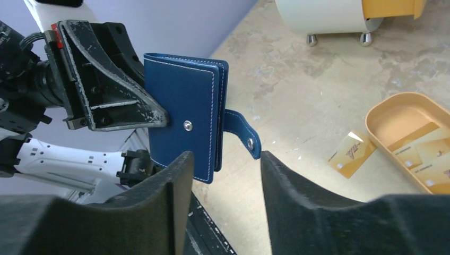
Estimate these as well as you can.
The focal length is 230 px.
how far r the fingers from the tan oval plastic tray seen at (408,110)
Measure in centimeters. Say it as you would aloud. Forty-one centimetres
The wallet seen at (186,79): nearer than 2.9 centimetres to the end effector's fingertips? Nope
